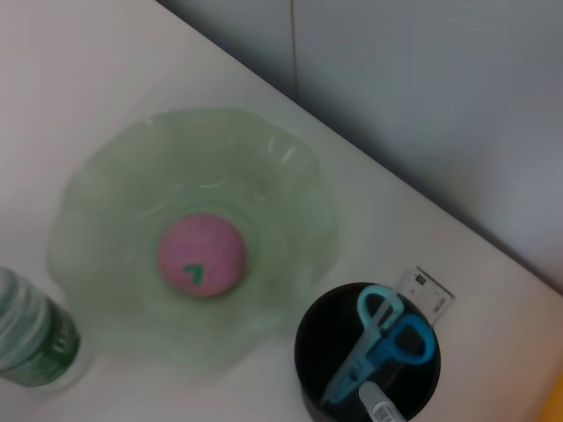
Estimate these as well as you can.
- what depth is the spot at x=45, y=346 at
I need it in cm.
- 34.3 centimetres
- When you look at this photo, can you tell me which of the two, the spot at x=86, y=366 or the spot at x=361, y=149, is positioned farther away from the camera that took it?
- the spot at x=361, y=149
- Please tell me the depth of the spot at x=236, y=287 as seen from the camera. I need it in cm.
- 43.4 centimetres
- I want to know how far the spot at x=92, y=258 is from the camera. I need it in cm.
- 42.0 centimetres
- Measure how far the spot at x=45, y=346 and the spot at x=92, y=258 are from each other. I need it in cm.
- 9.1 centimetres
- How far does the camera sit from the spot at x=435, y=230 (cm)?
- 45.5 centimetres
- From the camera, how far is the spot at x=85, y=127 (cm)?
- 52.3 centimetres
